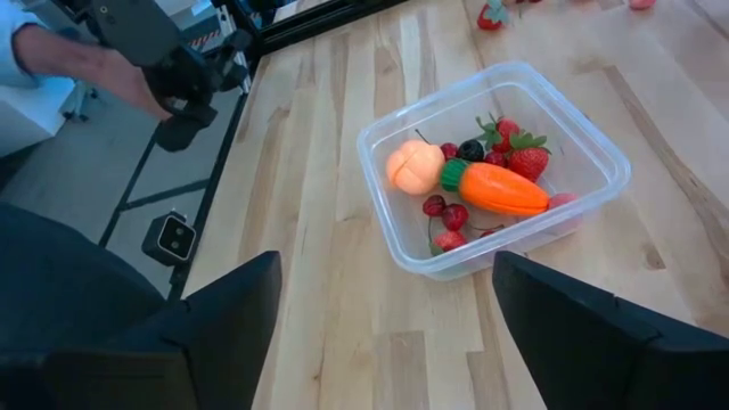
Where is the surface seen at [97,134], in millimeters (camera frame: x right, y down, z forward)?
(-2011, -529, 2766)

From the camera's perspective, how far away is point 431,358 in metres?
0.276

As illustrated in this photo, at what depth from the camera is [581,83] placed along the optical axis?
376mm

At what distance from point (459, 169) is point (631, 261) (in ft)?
0.473

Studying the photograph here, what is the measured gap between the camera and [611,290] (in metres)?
0.258

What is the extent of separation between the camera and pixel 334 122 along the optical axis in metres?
0.495

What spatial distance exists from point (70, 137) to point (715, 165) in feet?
12.517

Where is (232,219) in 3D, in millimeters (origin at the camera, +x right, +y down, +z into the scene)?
(-161, 18, 455)

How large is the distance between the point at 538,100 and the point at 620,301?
27.7 centimetres

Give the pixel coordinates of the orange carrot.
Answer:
(501,189)

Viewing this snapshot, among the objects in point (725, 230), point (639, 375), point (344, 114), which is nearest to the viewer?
point (639, 375)

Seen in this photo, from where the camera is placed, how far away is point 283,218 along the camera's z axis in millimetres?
425

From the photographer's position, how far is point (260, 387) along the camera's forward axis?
313mm

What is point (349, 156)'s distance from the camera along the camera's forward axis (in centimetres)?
44.3

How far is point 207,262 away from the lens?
0.426 meters

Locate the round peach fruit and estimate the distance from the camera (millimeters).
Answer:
(412, 166), 337 millimeters

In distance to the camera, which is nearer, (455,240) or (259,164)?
(455,240)

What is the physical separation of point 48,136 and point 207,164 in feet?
12.134

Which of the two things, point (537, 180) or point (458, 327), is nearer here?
point (458, 327)
